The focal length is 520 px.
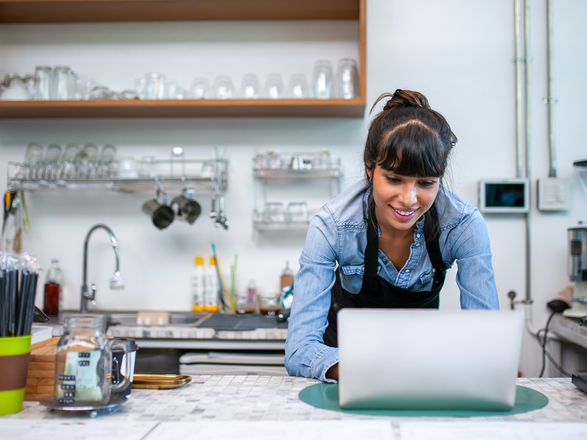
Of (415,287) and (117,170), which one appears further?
(117,170)

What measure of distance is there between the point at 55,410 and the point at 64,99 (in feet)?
6.15

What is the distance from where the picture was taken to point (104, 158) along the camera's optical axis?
258cm

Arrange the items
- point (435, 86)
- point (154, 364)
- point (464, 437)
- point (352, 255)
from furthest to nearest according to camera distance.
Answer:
point (435, 86) → point (154, 364) → point (352, 255) → point (464, 437)

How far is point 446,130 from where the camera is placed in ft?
4.14

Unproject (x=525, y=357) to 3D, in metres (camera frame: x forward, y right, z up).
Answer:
(2.46, 1.10, -0.66)

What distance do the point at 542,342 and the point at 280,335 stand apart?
127cm

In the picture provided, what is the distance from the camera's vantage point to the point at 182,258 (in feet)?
8.51

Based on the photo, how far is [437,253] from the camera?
1.44 m

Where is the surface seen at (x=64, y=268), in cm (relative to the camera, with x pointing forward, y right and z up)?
(263, -114, -24)

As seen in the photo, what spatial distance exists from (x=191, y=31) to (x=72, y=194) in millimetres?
1006

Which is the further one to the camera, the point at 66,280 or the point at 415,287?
the point at 66,280

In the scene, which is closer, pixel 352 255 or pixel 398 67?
pixel 352 255

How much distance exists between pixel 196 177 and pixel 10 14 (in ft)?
3.98

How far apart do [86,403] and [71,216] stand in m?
1.91

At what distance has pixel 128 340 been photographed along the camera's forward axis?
101cm

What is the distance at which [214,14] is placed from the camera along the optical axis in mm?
2512

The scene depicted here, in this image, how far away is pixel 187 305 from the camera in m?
2.58

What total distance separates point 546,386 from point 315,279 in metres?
0.55

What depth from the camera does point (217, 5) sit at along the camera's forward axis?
2412 mm

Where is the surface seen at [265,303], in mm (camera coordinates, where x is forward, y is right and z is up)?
(2476, -129, -396)

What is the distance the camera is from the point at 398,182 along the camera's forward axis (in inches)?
48.2

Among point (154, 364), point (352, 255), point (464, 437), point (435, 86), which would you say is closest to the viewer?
point (464, 437)
